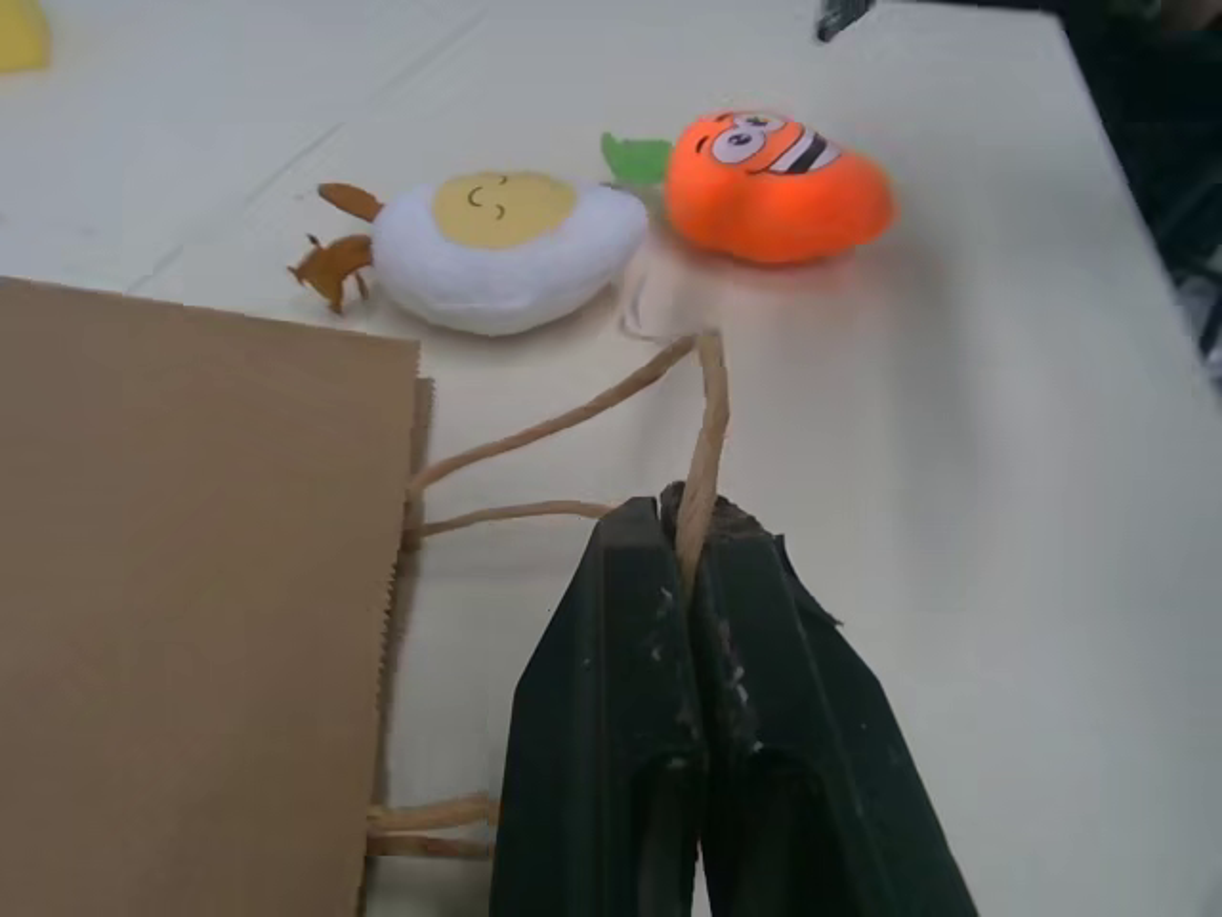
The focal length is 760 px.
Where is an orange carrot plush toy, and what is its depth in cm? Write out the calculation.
Position in the image: (776, 180)
Edge pixels: (667, 166), (891, 220)
Span in the image = sqrt((891 - 667)^2 + (220 - 166)^2) = 230 px
True span ≈ 8.8 cm
Distance from the camera = focal length * true span / span in the image = 760 * 8.8 / 230 = 29.1 cm
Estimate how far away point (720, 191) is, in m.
0.277
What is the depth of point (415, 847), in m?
0.149
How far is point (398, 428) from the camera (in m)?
0.213
